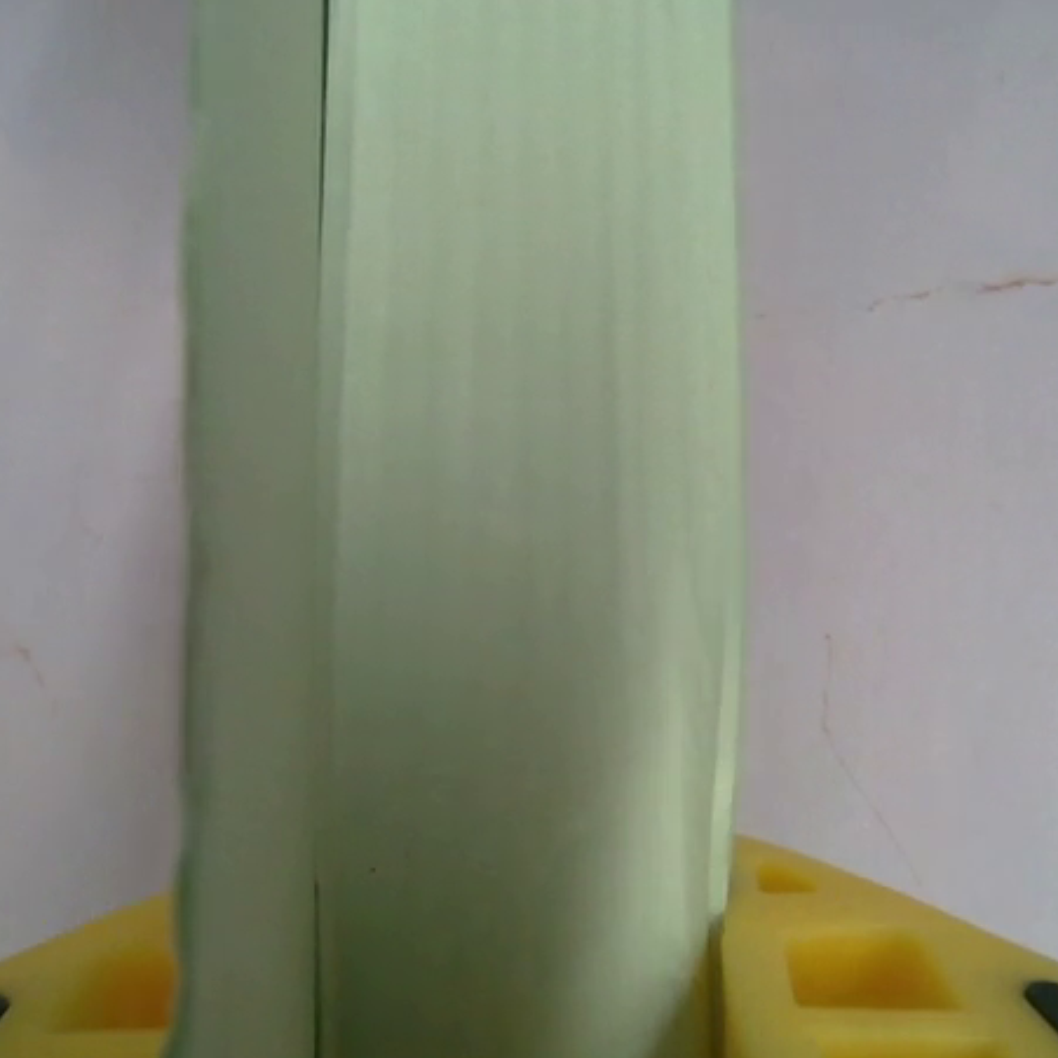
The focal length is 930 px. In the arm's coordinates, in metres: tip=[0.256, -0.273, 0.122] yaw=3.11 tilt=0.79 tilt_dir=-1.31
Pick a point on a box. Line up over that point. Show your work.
Box: pixel (498, 573)
Where the gripper would land: (660, 857)
Offset right in the image ~ 0.011 m, after correcting for the viewing angle (in raw pixels, the point is left of the landing spot)
Offset up in the image ~ 0.022 m
Image right, in the arm's axes = (cos(yaw), sin(yaw)) = (cos(3.11), sin(3.11)) = (-1.000, 0.032)
Image up, in the arm's axes = (-sin(yaw), cos(yaw)) = (-0.032, -1.000)
Move = offset right * image right + offset up * image up = 0.011 * (-1.000, 0.032) + 0.022 * (-0.032, -1.000) = (-0.012, -0.022) m
Target = tip + move = (0.256, -0.273) + (-0.012, -0.022) = (0.244, -0.295) m
Distance to move = sqrt((-0.012)**2 + (-0.022)**2) = 0.025 m
Already lined up (within 0.02 m)? 0.025 >= 0.02, so no
